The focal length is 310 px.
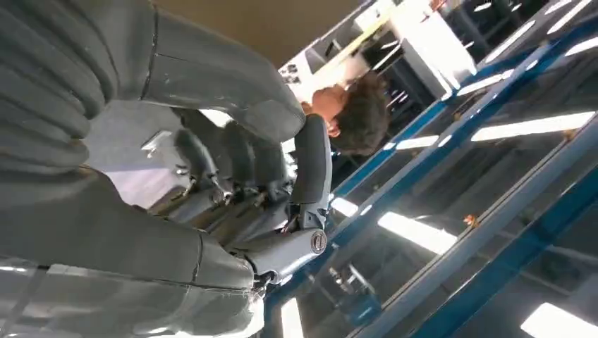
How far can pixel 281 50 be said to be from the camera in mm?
377

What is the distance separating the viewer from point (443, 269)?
8.542ft

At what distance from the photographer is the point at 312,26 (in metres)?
0.380

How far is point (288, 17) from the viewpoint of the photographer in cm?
38.7
